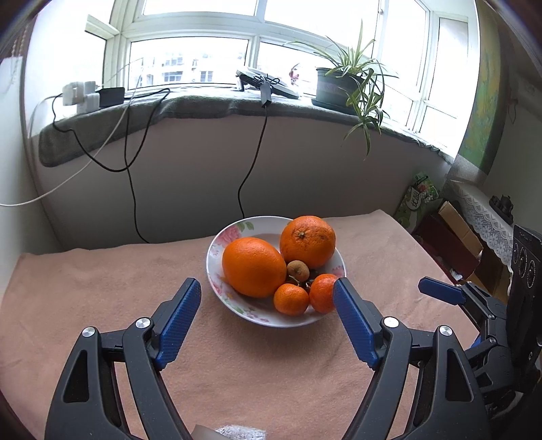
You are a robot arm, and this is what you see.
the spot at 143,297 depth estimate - 21 cm
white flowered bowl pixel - 217,274
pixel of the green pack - 418,200
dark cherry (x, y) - not found
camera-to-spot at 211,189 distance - 41 cm
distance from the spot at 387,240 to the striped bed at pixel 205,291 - can't see any striped bed
